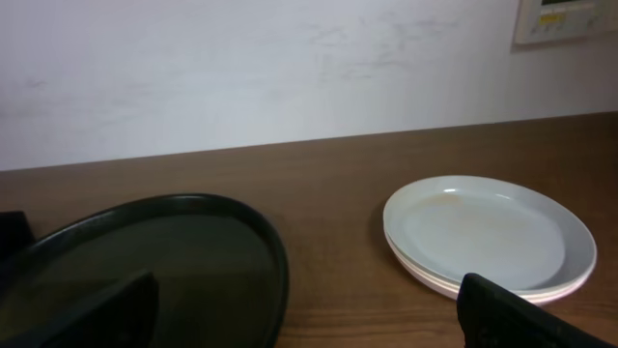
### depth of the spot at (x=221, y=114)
24.7 inches

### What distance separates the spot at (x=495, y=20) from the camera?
20.7 inches

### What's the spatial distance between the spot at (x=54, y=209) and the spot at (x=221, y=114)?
12.9 inches

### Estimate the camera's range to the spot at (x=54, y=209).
20.4 inches

